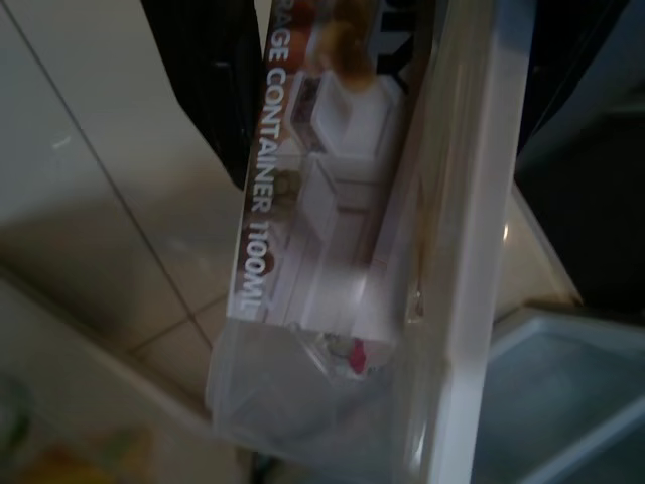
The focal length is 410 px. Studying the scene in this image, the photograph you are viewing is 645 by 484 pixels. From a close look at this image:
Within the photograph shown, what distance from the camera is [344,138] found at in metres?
0.085

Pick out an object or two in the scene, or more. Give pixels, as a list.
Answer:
- clear plastic container [343, 253]

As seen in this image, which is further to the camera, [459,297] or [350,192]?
[350,192]

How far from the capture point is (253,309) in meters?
0.097

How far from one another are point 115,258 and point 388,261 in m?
0.888

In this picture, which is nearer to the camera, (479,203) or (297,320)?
(479,203)

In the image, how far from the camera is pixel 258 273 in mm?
94

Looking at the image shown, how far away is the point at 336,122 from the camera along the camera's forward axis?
0.084m

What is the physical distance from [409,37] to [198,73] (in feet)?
0.136

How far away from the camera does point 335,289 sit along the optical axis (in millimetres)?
93

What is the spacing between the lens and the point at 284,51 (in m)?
0.084

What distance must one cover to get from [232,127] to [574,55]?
63 mm

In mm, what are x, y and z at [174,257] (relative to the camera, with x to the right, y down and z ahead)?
(-306, 43, 845)

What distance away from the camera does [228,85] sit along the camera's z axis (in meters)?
0.074

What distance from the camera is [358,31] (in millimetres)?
82

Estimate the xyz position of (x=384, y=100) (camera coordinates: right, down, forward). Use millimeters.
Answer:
(13, -28, 83)

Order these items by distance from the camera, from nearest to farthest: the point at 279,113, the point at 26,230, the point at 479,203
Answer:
the point at 479,203
the point at 279,113
the point at 26,230
